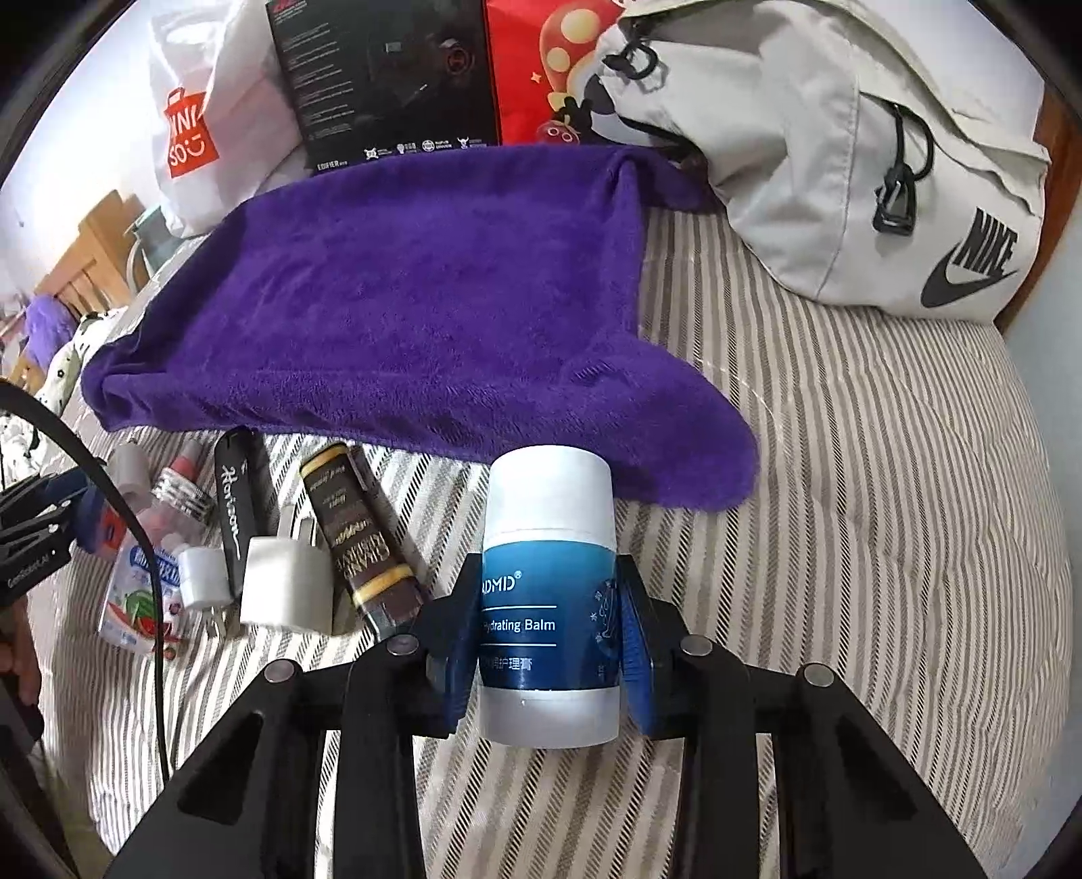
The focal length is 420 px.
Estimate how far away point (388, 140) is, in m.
0.28
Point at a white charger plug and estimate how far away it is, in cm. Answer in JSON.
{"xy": [288, 589], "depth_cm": 10.2}
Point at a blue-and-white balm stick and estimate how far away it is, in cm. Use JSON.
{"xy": [550, 596], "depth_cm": 8.9}
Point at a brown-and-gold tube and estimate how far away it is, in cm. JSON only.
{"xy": [356, 541], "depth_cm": 12.4}
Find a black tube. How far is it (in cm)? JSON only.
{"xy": [237, 508], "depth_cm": 13.1}
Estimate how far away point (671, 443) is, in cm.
11.9
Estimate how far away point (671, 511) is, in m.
0.14
